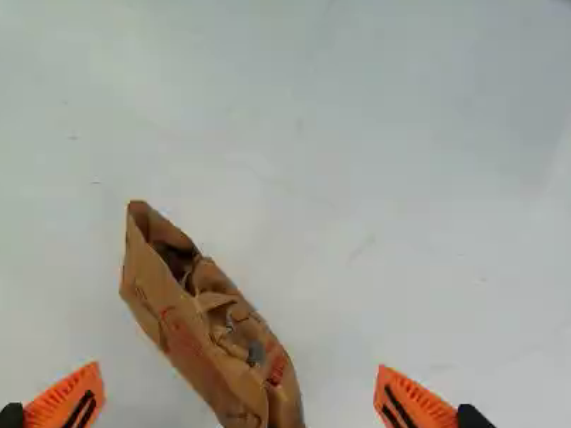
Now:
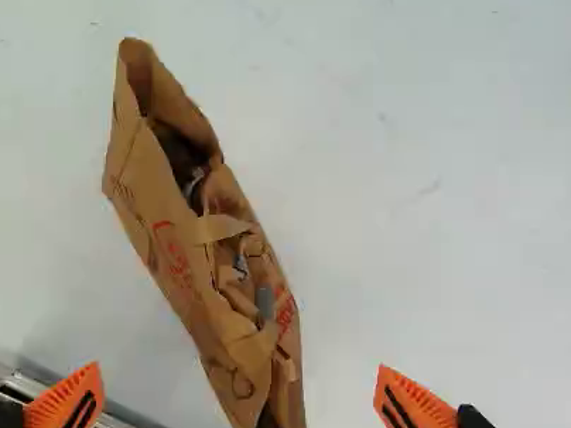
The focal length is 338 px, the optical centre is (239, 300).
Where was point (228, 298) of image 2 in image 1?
[224, 349]
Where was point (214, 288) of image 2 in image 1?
[213, 345]
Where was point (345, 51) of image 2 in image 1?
[278, 165]
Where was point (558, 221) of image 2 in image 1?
[480, 244]
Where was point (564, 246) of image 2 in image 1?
[493, 262]
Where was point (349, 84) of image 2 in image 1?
[287, 185]
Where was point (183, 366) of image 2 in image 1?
out of view
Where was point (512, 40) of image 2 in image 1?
[394, 131]
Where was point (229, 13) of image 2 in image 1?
[192, 159]
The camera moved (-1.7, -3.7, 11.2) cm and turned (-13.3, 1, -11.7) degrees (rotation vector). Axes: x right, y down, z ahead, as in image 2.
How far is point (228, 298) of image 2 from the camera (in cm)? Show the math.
Same point in image 1: (224, 349)
Lens distortion: small
With the camera's turn undone = (224, 349) rotated by (13.3, -1, 11.7) degrees = (217, 266)
Shift in y = 266 - 298 = -32 px
Pixels from centre = 266 - 300 = -34 px
Depth = (focal length * move down - pixels from centre * move ahead) / shift = (338 * (-3.7) - (-34) * 11.2) / (-32) = (-1250.6 - (-380.8)) / (-32) = -869.8 / (-32) = 27.2 cm
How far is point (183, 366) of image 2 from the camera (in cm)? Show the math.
Same point in image 1: out of view, so can't triangulate
Depth ~ 62.2 cm
